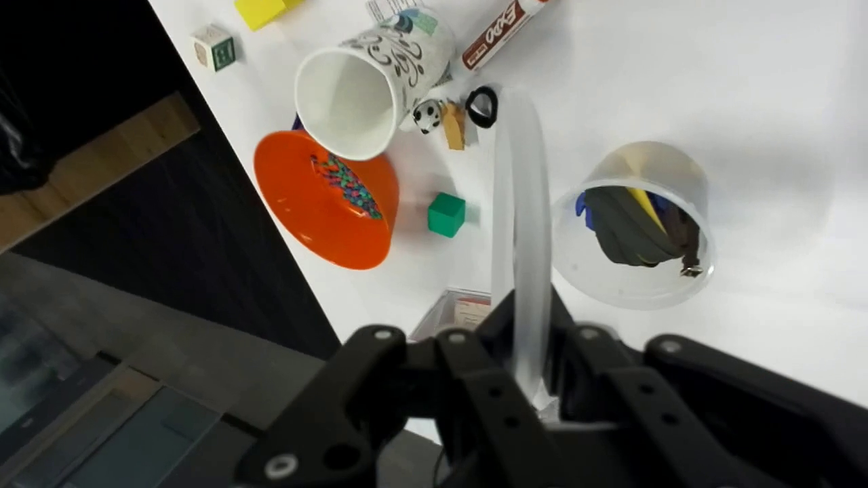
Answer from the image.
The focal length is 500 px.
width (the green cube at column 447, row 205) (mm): 39
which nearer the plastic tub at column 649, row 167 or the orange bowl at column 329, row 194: plastic tub
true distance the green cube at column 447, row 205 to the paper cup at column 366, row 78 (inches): 5.8
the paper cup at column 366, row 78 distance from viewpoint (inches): 16.3
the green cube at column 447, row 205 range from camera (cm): 49.7
